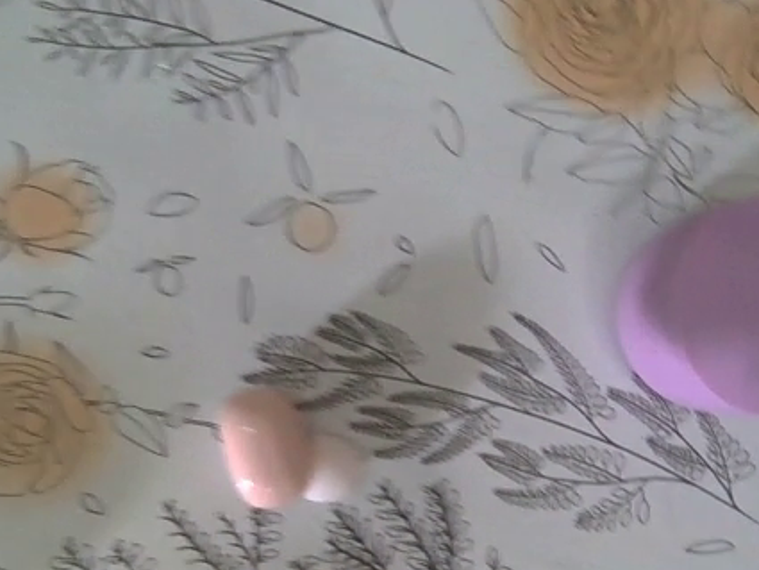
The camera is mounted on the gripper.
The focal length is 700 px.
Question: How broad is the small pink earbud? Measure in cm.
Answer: 2 cm

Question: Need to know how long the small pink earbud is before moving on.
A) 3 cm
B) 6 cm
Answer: A

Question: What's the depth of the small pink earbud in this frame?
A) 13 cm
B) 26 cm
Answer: A

